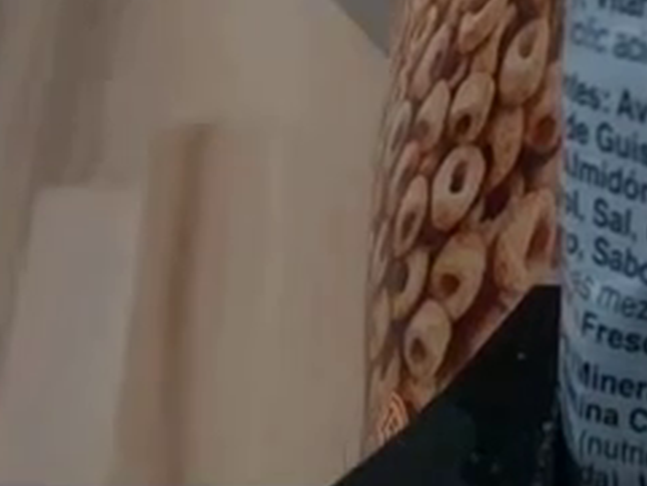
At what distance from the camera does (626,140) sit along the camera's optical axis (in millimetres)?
58

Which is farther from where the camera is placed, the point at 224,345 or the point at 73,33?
the point at 73,33

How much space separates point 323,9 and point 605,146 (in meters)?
0.309

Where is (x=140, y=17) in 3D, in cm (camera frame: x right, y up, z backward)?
(-7.1, 9.1, -37.1)

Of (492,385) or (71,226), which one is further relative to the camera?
(71,226)

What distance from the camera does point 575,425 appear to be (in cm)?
6.9

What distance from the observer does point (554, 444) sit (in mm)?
70

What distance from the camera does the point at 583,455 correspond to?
0.227 feet

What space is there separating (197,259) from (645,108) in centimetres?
29.1

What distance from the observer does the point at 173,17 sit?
36.7cm

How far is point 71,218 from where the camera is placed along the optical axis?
13.94 inches

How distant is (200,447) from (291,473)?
0.109ft

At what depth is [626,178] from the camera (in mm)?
59

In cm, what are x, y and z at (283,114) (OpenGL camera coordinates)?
(-1.4, 5.0, -34.7)

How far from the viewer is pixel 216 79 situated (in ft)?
1.171

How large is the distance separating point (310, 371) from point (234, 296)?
0.040 m

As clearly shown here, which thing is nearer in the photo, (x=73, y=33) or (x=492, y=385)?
(x=492, y=385)

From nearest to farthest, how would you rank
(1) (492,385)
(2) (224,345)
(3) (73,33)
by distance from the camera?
1. (1) (492,385)
2. (2) (224,345)
3. (3) (73,33)

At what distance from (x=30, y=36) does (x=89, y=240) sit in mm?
92

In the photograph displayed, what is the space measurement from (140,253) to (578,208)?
0.294 metres

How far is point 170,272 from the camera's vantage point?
0.340m

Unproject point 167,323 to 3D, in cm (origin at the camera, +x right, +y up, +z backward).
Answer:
(-5.3, -2.8, -33.6)

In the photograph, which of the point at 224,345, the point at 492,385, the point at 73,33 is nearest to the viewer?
the point at 492,385
